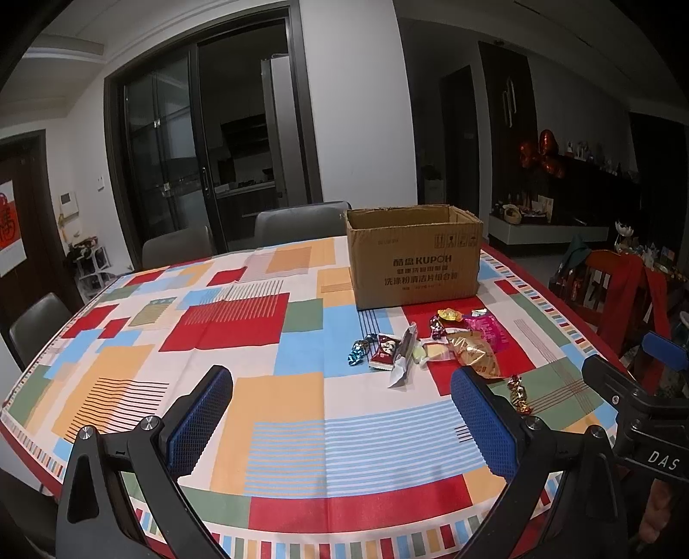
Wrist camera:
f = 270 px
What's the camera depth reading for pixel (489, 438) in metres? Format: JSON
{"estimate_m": 0.069}

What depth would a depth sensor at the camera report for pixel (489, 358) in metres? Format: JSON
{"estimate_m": 0.285}

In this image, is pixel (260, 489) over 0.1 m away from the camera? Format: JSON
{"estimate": true}

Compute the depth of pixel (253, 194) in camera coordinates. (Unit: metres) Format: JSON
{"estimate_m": 3.252}

